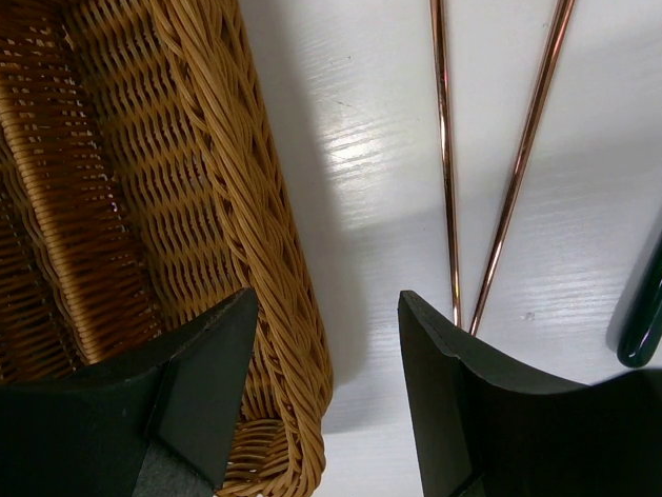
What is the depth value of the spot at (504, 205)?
194 millimetres.
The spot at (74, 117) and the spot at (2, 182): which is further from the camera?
The spot at (2, 182).
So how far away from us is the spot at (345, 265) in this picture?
223 millimetres.
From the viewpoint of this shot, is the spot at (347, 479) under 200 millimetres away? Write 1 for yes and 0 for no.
0
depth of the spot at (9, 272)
257 millimetres.
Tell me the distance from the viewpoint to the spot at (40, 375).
263 millimetres.
